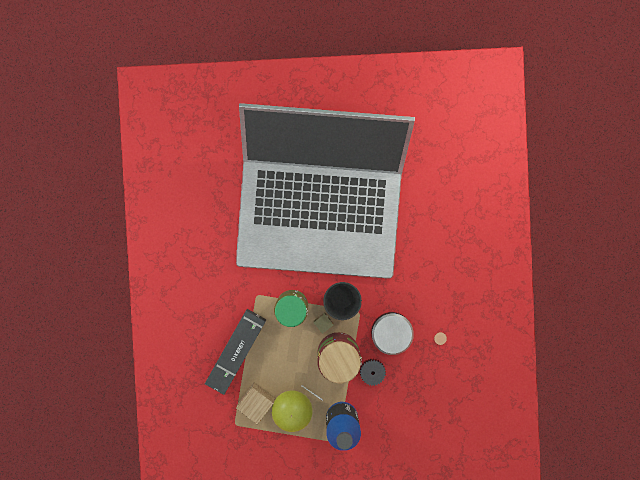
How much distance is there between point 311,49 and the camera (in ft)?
8.091

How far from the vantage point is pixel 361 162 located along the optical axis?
175.5 cm

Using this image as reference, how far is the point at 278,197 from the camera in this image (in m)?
1.788

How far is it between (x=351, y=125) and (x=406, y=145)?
12.3 centimetres

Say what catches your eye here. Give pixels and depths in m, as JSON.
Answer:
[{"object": "can", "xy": [392, 333], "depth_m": 1.776}, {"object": "gear", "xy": [374, 376], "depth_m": 1.791}]

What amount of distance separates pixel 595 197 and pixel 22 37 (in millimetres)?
1682

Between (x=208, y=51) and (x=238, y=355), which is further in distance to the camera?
(x=208, y=51)

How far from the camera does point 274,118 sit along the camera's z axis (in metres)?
1.634

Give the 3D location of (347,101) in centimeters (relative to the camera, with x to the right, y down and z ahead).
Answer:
(5.6, -28.4, 179.4)

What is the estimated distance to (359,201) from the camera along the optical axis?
5.868 feet

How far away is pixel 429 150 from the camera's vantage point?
1798mm

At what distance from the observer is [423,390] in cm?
181.6

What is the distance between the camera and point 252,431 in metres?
1.818

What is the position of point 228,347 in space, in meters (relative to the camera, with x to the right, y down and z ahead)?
(-0.186, 0.218, 1.776)

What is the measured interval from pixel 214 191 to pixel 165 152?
12.8 cm

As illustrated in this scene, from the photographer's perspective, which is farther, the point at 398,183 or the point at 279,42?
the point at 279,42

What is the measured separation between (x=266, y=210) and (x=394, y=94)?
0.354 m

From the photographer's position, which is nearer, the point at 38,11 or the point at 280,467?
the point at 280,467
